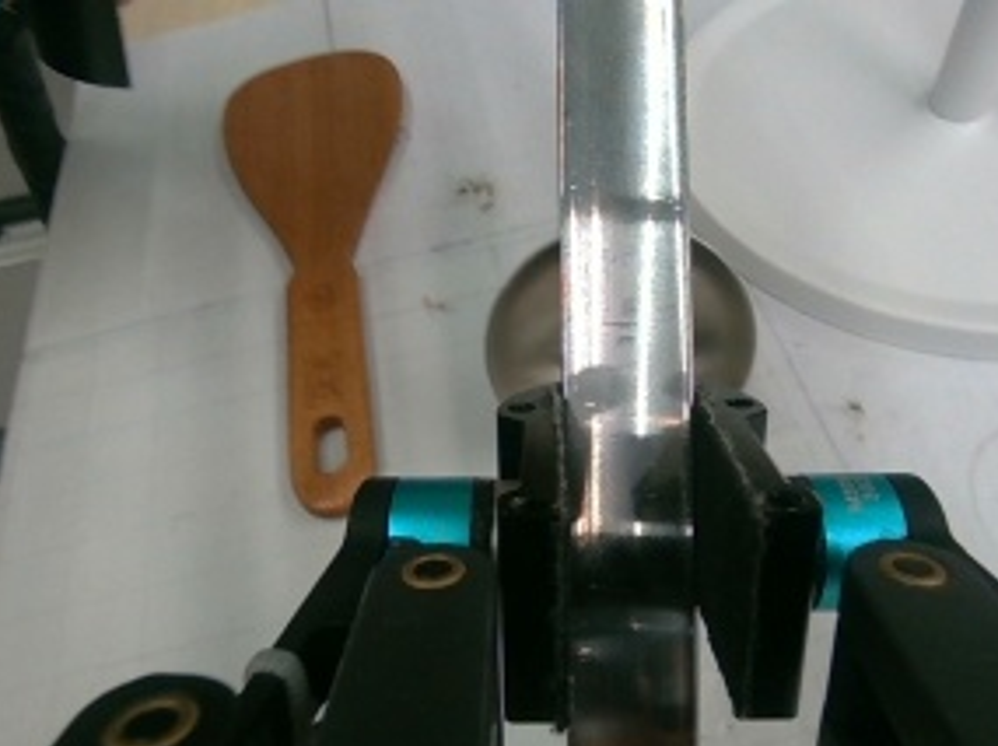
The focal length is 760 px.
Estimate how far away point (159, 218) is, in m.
0.30
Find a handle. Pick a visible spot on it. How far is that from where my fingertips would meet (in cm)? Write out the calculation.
Where the fingertips would meet: pixel (606, 463), depth ≈ 11.2 cm
Handle: pixel (327, 376), depth ≈ 23.5 cm
Ahead = object depth - fingertip depth = 23.5 - 11.2 = 12.3 cm
Right of the fingertips ≈ -7.6 cm
Down from the fingertips ≈ -2.0 cm
Straight-line distance = sqrt(ahead^2 + right^2 + down^2) = sqrt(12.3^2 + (-7.6)^2 + (-2.0)^2) = 14.6 cm
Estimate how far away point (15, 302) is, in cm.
118.9
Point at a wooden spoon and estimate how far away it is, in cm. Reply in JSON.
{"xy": [313, 113], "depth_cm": 31.1}
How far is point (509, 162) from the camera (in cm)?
29.4
